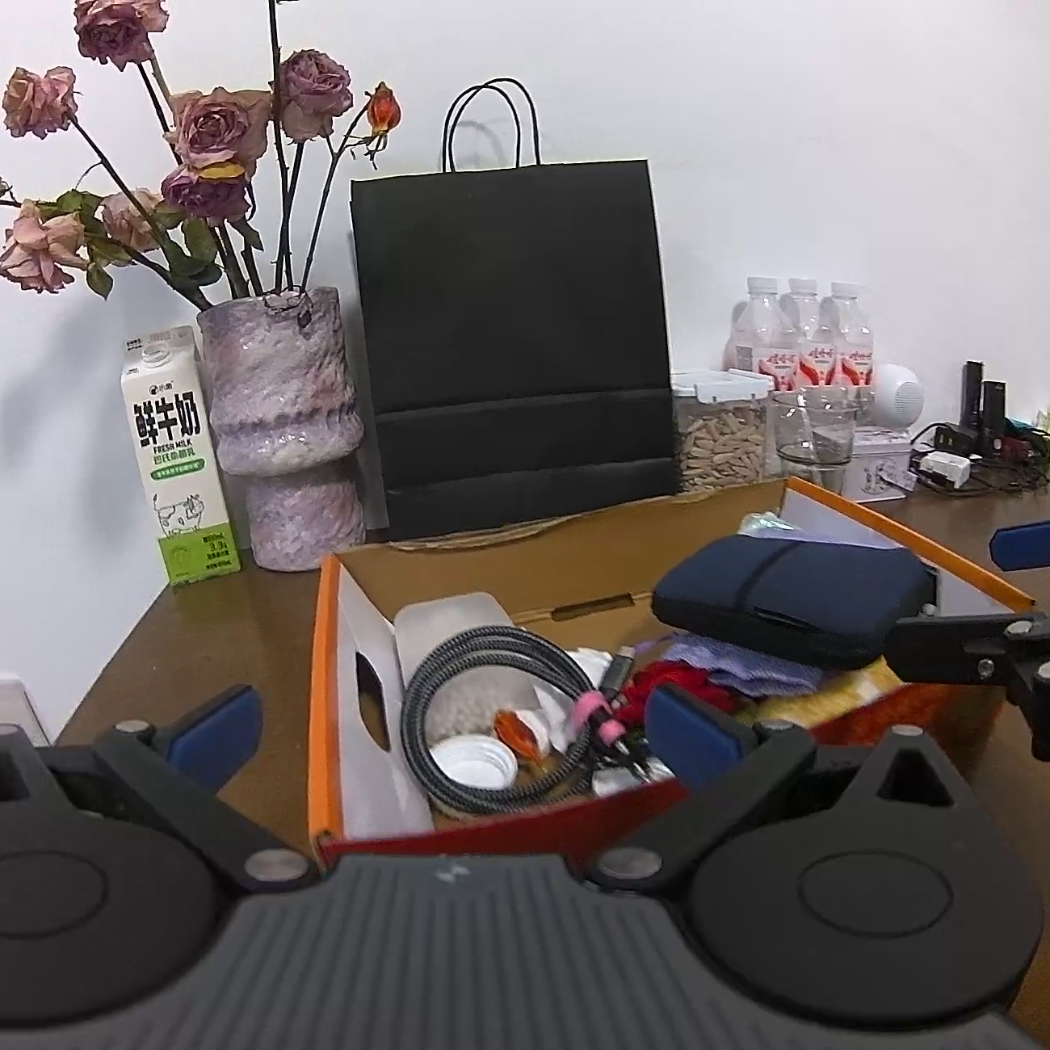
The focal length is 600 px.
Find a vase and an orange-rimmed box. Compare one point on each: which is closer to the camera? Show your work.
Vase: pixel (283, 399), depth ≈ 46.1 cm
Orange-rimmed box: pixel (574, 581), depth ≈ 39.4 cm
Comparison: 39.4 < 46.1
Closer: orange-rimmed box
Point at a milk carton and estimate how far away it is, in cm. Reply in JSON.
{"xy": [166, 406], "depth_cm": 48.3}
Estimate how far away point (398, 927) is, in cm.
4.9
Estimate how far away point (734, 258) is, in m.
0.560
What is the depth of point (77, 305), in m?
0.529
